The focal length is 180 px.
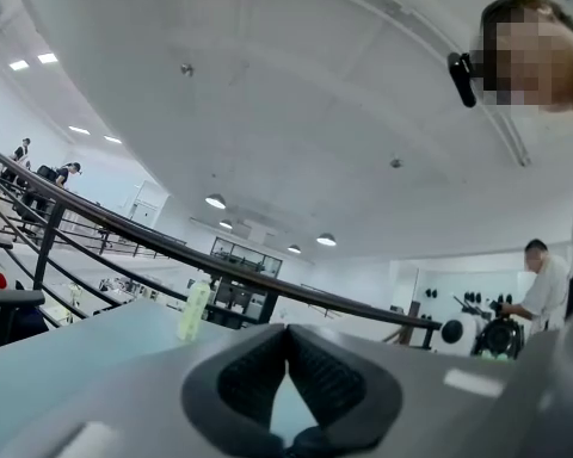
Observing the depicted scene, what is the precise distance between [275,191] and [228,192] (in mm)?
1913

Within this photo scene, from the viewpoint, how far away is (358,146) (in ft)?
10.019

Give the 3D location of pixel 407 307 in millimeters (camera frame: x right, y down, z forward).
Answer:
(3549, 2260, 4417)

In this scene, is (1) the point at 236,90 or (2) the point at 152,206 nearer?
(1) the point at 236,90

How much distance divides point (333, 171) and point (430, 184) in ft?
6.948

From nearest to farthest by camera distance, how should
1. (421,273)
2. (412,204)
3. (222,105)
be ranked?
(222,105)
(412,204)
(421,273)

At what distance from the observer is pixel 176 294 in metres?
0.792

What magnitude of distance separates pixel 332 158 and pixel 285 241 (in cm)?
492.6

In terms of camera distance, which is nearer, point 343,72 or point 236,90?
point 343,72

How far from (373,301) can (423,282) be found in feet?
5.565

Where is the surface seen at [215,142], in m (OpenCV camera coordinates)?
(-1.704, -2.106, 3.950)

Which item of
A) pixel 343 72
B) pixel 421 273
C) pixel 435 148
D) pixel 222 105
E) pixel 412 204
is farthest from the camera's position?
pixel 421 273

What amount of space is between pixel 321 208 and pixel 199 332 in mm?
5338

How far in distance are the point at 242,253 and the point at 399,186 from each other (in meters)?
6.496

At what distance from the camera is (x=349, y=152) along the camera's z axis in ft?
10.741

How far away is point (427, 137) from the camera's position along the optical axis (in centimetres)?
228.7

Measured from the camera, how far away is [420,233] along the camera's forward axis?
11.121ft

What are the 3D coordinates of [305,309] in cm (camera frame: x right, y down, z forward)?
(71.4, 307.8, 646.2)

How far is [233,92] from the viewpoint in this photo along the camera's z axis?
262.6 cm

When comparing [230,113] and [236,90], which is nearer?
[236,90]

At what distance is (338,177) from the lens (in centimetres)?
406.9

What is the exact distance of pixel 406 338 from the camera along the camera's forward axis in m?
2.803

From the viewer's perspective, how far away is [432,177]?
9.670 ft
